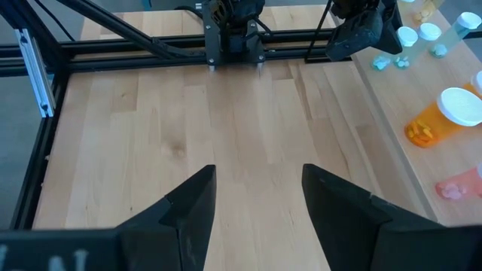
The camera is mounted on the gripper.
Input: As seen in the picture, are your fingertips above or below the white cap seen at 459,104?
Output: In the picture, the fingertips are below the white cap seen at 459,104.
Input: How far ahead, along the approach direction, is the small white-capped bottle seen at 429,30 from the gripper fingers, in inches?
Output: That'd be 10.0 in.
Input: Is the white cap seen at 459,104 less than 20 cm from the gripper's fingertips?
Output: No.
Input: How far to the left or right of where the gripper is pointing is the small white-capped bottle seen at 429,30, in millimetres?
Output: Estimate: 242 mm to the right.
